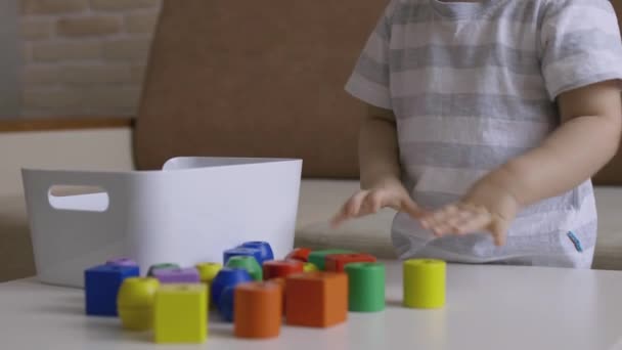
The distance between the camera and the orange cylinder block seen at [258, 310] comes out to 1.20 meters.
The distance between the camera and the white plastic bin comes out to 1.40 meters.
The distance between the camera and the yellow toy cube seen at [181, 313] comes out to 1.19 meters.
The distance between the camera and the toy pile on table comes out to 1.21 meters.
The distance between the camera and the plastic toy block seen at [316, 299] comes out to 1.24 meters.
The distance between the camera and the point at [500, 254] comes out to 1.65 meters.
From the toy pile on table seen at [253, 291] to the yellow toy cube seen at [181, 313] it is 0.06 meters.
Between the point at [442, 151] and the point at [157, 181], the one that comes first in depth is the point at [157, 181].
